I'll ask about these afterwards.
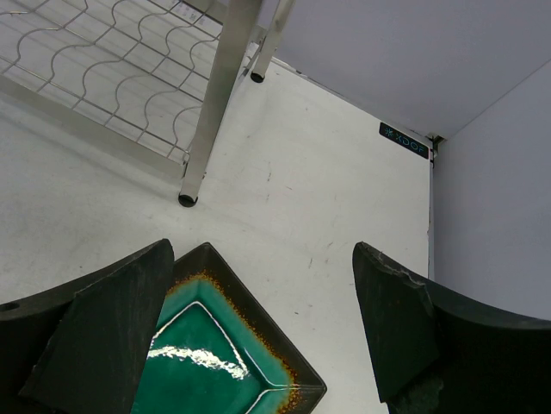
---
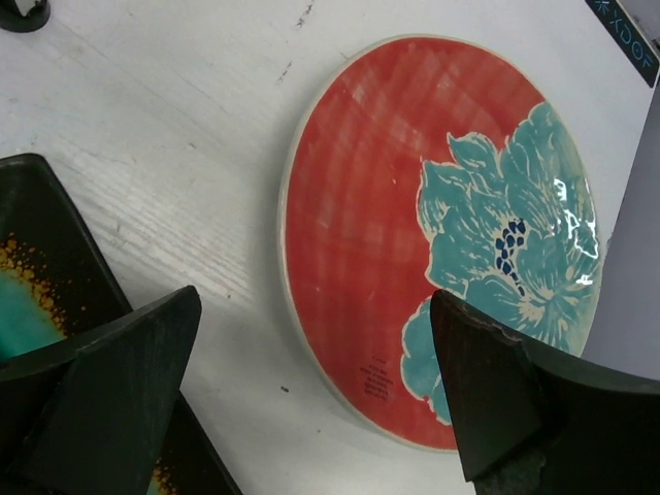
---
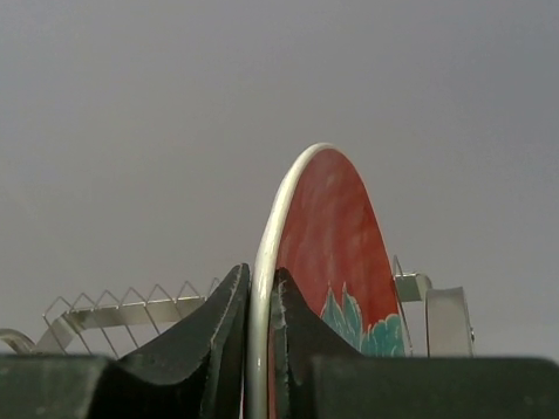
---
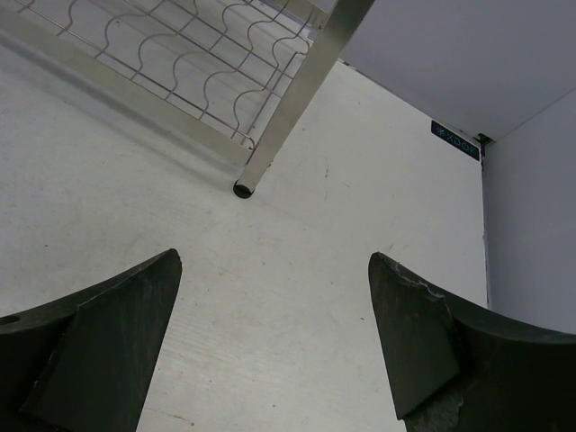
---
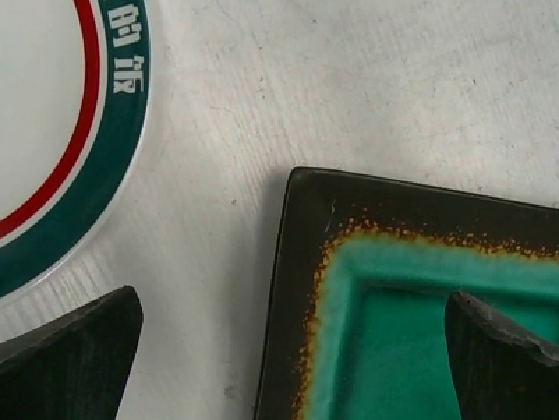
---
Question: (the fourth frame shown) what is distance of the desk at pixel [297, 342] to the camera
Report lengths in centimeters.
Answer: 35.3

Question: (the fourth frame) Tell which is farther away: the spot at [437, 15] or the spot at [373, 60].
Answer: spot at [373, 60]

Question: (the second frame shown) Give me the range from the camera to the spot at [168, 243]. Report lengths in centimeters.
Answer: 17.3

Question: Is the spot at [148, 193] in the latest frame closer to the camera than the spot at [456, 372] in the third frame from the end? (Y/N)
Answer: N.

